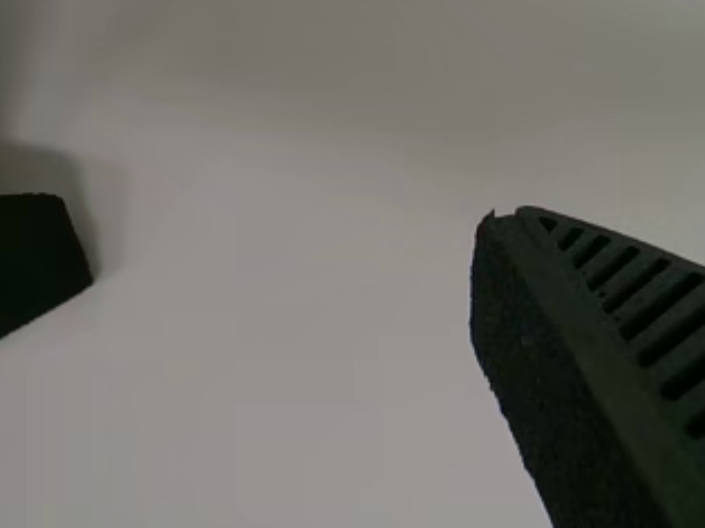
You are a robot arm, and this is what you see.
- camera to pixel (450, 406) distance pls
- 22.9 centimeters
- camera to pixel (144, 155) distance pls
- 25.3 centimeters
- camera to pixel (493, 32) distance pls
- 23.8 centimeters
